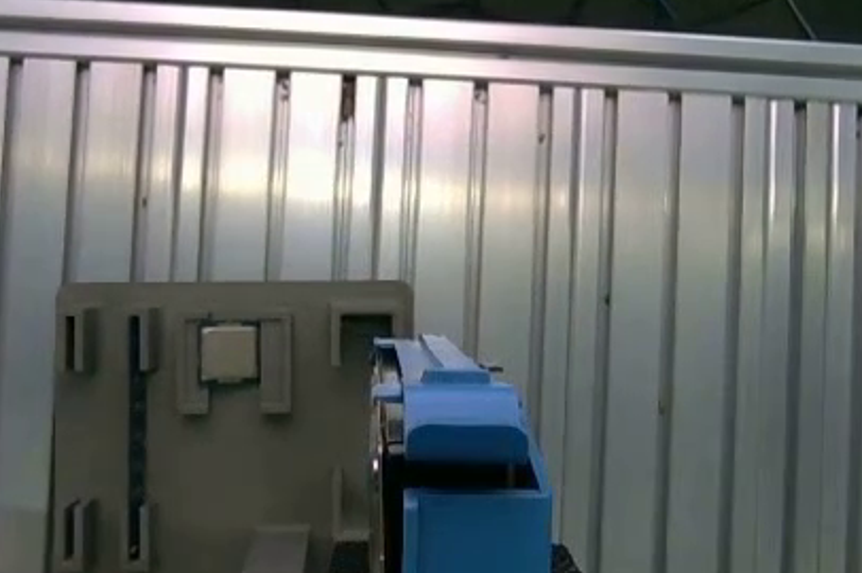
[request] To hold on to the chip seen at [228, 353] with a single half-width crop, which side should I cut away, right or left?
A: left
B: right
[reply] B
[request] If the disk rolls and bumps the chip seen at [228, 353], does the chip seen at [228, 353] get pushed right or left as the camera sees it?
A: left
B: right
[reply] A
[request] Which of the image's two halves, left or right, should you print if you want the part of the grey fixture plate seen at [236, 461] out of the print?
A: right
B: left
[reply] A
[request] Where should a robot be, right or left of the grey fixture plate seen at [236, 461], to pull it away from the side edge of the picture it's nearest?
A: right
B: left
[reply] A
